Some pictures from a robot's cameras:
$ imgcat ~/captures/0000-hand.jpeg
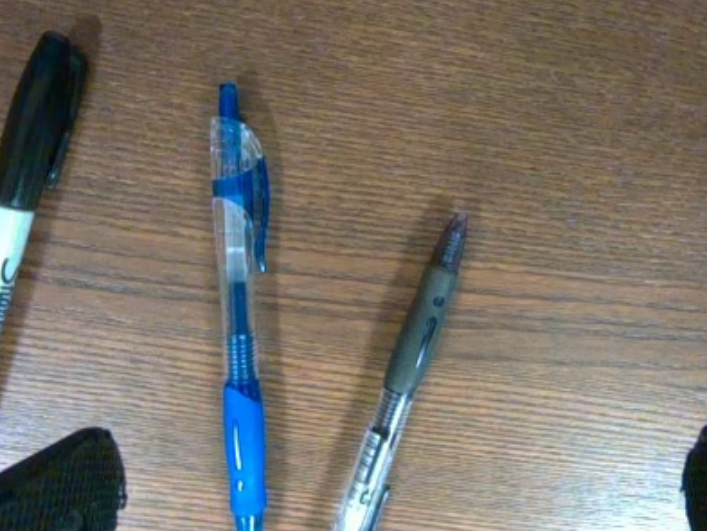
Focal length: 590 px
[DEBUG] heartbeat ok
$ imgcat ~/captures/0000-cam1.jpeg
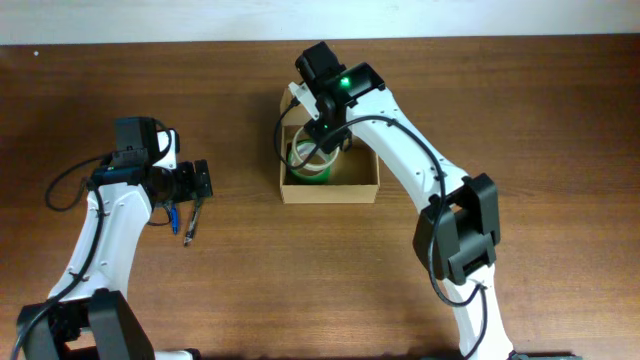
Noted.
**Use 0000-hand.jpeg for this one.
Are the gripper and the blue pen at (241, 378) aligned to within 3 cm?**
no

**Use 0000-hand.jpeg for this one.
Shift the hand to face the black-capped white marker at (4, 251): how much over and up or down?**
Needs 11.4 cm to the left and 0.1 cm up to point at the black-capped white marker at (4, 251).

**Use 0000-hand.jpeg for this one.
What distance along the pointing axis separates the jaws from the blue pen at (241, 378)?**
Approx. 6.7 cm.

